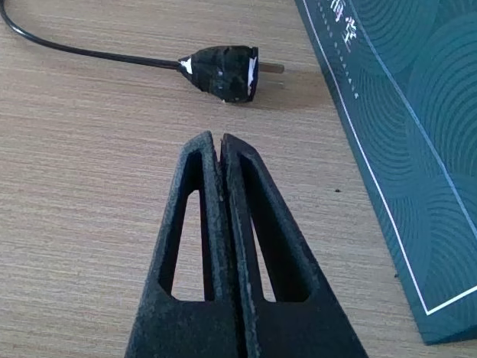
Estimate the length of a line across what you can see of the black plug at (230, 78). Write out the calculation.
Physical size ≈ 3.1 cm
Edges: (230, 46), (230, 102)
Size in pixels = 102 − 46 = 56 px
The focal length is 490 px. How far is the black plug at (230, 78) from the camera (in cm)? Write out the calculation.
Depth = focal length × physical size ÷ size in pixels = 490 × 3.1 ÷ 56 = 27.1 cm
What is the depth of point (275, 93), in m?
0.293
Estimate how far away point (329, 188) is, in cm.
26.3
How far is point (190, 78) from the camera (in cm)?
27.6
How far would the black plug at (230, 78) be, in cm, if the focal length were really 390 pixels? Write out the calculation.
Depth = focal length × physical size ÷ size in pixels = 390 × 3.1 ÷ 56 = 21.6 cm
